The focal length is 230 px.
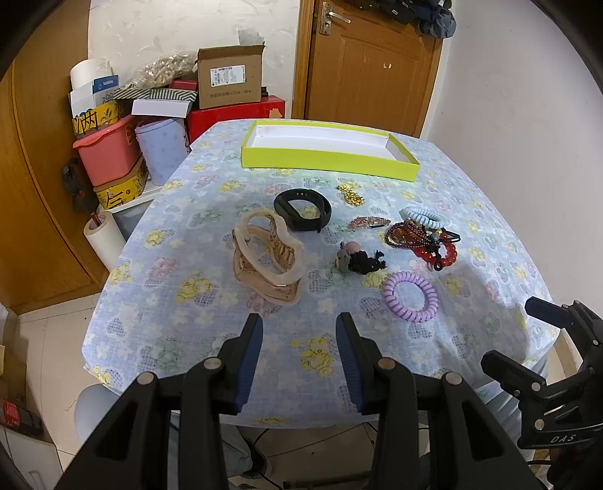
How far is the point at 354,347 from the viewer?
86 millimetres

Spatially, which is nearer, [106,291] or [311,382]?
[311,382]

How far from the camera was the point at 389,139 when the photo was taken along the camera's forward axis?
410 mm

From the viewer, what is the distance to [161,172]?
28.12 inches

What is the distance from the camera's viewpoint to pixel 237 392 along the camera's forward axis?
67 mm

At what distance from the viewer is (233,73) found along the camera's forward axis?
2.060 ft

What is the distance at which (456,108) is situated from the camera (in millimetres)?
966

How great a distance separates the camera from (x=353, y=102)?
3.237ft

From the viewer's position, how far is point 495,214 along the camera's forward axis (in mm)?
315

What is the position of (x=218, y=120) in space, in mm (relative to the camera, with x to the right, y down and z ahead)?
(-308, -529, 735)

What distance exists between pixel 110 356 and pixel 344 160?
359 mm

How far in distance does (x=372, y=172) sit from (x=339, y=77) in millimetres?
917

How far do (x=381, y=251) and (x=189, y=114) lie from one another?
2.807 feet

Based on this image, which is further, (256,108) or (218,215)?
(256,108)

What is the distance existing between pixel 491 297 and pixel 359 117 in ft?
3.938

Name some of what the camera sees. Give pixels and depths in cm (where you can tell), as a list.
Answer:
- black band (303, 209)
- worktop (211, 309): 16.8 cm
- purple coil tie (410, 296)
- yellow-green box (328, 160): 31.0 cm

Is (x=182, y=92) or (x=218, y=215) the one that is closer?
(x=218, y=215)

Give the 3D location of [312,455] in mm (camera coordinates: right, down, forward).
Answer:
(36, 509, 438)
